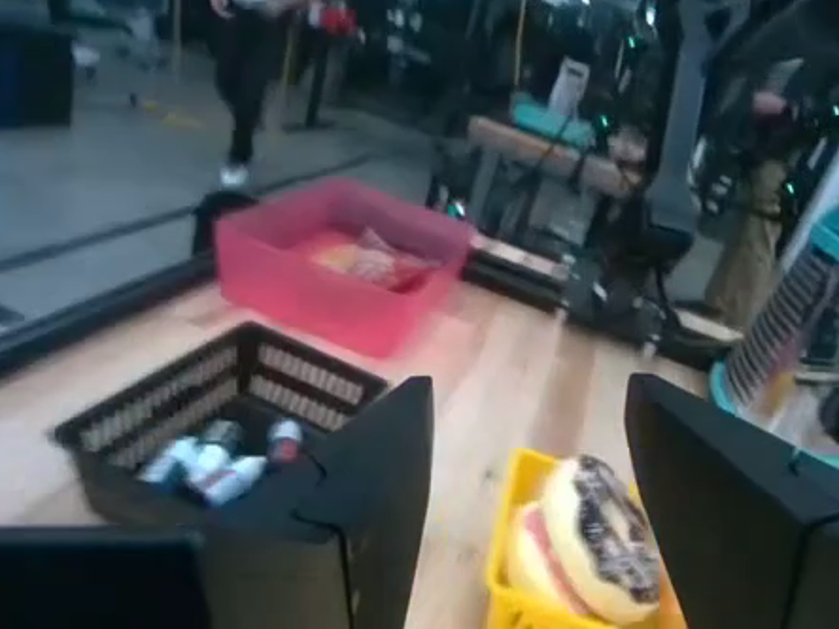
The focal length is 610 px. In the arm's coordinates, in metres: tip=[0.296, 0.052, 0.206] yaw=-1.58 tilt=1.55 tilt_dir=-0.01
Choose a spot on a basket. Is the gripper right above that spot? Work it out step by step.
Basket: pixel (329, 305)
Spot straight below the gripper: below the image
Offset right in the image ≈ -0.095 m
Offset up in the image ≈ 0.382 m
Image right, in the arm's axes = (cos(yaw), sin(yaw)) = (cos(-1.58), sin(-1.58)) = (-0.009, -1.000)
Image up, in the arm's axes = (-sin(yaw), cos(yaw)) = (1.000, -0.009)
Move = offset right × image right + offset up × image up = -0.095 × (-0.009, -1.000) + 0.382 × (1.000, -0.009) = (0.383, 0.092) m
Goal = tip + move = (0.296, 0.052) + (0.383, 0.092) = (0.679, 0.144) m
Distance to move = √(0.383² + 0.092²) = 0.394 m
Lined up (within 0.02 m)? 0.394 ≥ 0.02, so no
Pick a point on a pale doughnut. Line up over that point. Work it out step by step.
Pale doughnut: pixel (598, 527)
Spot straight below the gripper: below the image
Offset right in the image ≈ 0.087 m
Offset up in the image ≈ 0.136 m
Image right, in the arm's axes = (cos(yaw), sin(yaw)) = (cos(-1.58), sin(-1.58)) = (-0.009, -1.000)
Image up, in the arm's axes = (-sin(yaw), cos(yaw)) = (1.000, -0.009)
Move = offset right × image right + offset up × image up = 0.087 × (-0.009, -1.000) + 0.136 × (1.000, -0.009) = (0.135, -0.088) m
Goal = tip + move = (0.296, 0.052) + (0.135, -0.088) = (0.431, -0.036) m
Distance to move = √(0.135² + (-0.088)²) = 0.161 m
Lined up before the move (within 0.02 m)? 0.161 ≥ 0.02, so no
